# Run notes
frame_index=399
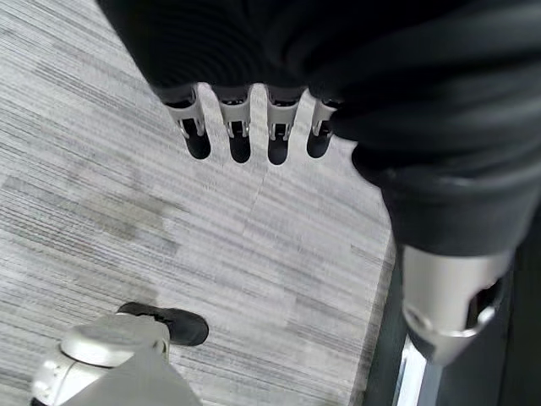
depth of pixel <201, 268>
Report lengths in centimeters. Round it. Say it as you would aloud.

Fifty-nine centimetres

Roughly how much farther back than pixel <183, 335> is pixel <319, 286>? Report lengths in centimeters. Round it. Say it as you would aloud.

Eleven centimetres

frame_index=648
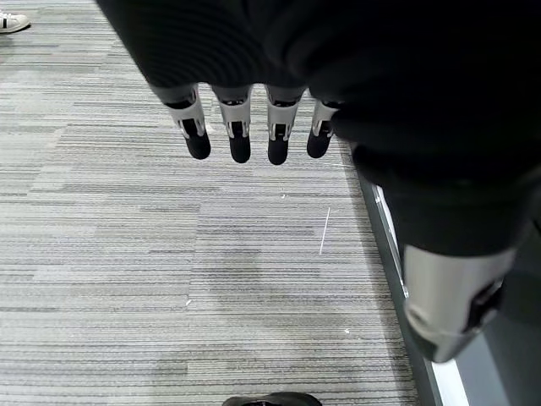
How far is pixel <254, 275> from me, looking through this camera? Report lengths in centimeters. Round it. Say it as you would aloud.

Sixty centimetres

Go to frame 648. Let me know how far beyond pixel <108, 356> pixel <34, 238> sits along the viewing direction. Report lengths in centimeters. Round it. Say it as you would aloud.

Eleven centimetres

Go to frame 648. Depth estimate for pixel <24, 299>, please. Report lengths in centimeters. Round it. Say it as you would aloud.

Fifty-four centimetres

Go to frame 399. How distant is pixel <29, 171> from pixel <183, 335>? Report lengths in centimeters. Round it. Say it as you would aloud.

Forty-five centimetres

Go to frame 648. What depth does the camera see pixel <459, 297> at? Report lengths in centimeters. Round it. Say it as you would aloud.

Six centimetres

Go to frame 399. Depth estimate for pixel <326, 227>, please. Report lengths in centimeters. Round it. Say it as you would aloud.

Sixty-nine centimetres

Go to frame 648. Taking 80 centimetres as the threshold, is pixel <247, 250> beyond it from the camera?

No

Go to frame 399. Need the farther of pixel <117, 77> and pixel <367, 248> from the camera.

Pixel <367, 248>

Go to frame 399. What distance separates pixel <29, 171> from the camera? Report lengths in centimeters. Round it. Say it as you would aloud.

Fifty-three centimetres

